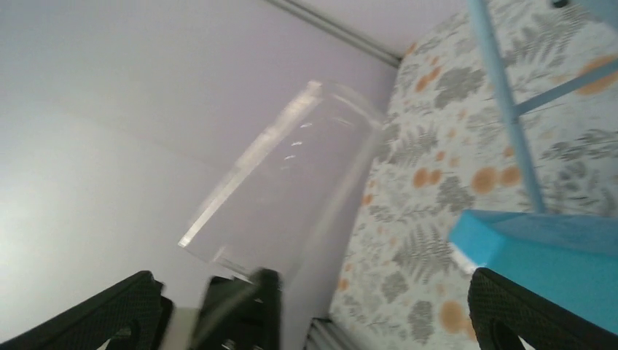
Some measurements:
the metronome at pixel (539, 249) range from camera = 0.18 m
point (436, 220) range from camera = 0.51 m
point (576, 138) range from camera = 0.35 m
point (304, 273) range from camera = 0.78 m
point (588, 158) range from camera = 0.33 m
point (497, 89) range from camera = 0.26 m
